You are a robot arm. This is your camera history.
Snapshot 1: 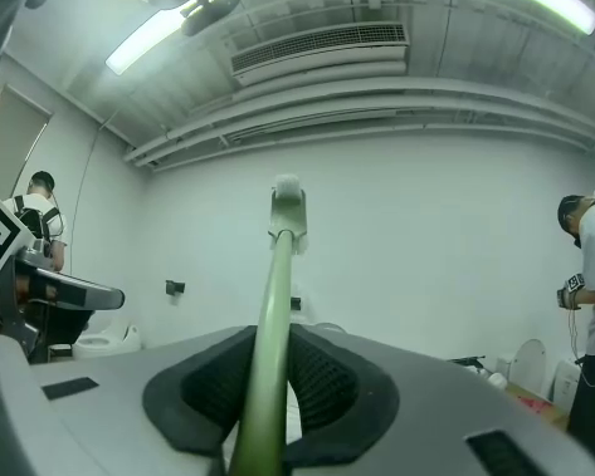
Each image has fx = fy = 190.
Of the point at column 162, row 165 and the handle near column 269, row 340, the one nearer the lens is the handle near column 269, row 340.
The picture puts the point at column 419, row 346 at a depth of 1.2 metres.
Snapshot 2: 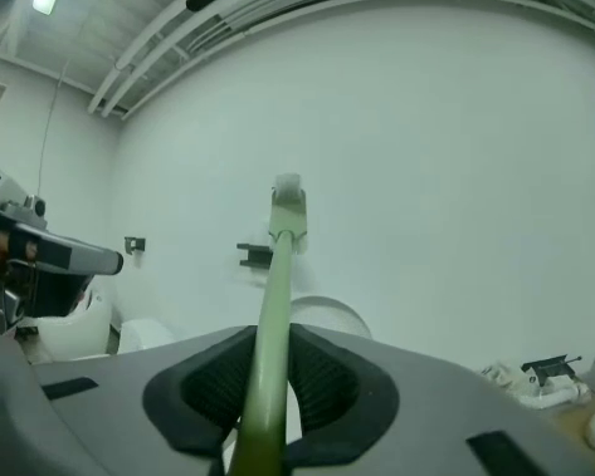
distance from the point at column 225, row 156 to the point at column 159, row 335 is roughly 1.1 metres
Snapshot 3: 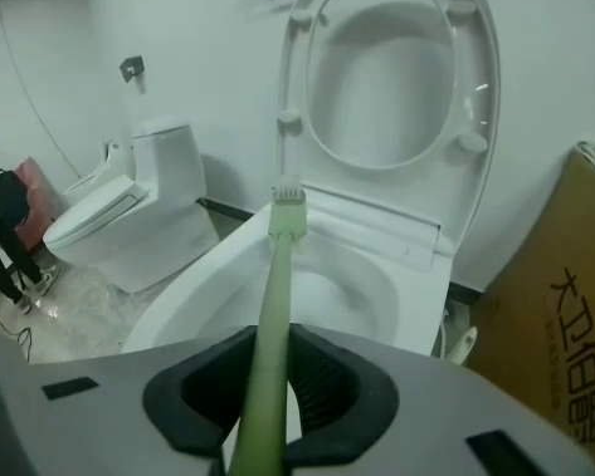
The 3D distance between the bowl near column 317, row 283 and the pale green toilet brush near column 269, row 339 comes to 0.3 metres.
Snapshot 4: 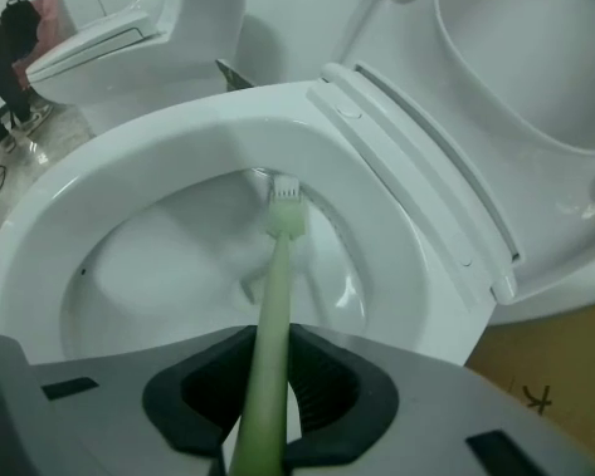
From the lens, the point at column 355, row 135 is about 0.2 metres away.
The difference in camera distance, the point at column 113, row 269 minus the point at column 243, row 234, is -0.1 metres.
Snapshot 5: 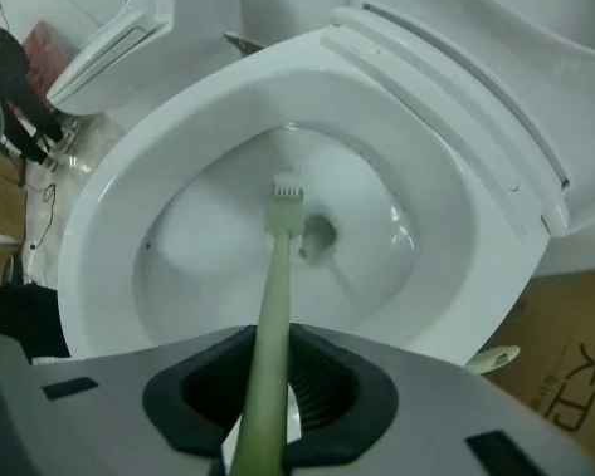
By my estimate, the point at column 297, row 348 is 0.1 metres from the camera.
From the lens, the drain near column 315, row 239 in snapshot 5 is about 0.4 metres away.
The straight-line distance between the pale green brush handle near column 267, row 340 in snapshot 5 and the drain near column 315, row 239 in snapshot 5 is 0.3 metres.
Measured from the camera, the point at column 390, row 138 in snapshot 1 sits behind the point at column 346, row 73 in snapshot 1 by 0.4 metres.
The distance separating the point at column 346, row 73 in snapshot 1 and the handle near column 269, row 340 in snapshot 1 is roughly 1.7 metres.
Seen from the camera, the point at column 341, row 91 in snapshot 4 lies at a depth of 0.2 metres.
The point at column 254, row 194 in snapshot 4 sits 0.3 metres from the camera.
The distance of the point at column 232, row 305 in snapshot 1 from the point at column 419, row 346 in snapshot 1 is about 1.5 metres.
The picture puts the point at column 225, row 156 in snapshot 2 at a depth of 1.0 metres.
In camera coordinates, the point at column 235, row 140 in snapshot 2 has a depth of 1.0 metres.
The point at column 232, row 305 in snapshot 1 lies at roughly 1.6 metres from the camera.
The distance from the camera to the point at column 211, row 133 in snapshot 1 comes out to 1.7 metres.
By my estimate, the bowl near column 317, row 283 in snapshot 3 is 0.4 metres from the camera.
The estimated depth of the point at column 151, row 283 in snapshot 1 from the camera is 1.9 metres.
